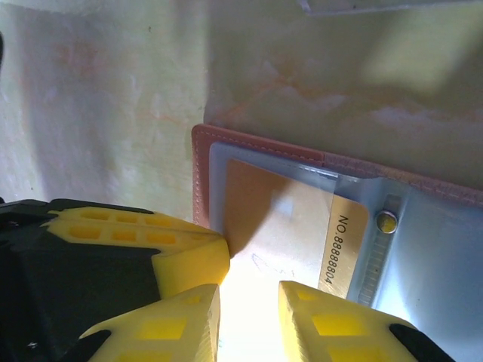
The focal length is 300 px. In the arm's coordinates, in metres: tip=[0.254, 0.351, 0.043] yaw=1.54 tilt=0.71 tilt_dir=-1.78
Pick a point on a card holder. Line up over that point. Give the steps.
Card holder: at (418, 271)
Spot straight below the gripper: (287, 264)
Gap right in the picture ≈ 0.041 m
Gap up in the picture ≈ 0.011 m (measured in the arm's xy plane; from this camera angle, the point appears below the landing spot)
Picture right, in the arm's axes = (cos(yaw), sin(yaw)) = (cos(1.54), sin(1.54)) = (0.031, 1.000)
Picture up, in the arm's axes = (-sin(yaw), cos(yaw)) = (-1.000, 0.031)
Move = gap right × picture right + gap up × picture up = 0.041 × (0.031, 1.000) + 0.011 × (-1.000, 0.031) = (-0.010, 0.041) m
Target = tip + move = (0.254, 0.351) + (-0.010, 0.041) = (0.244, 0.392) m
Distance to move = √((-0.010)² + 0.041²) = 0.042 m
Already lined up (within 0.02 m)? 0.042 ≥ 0.02, so no
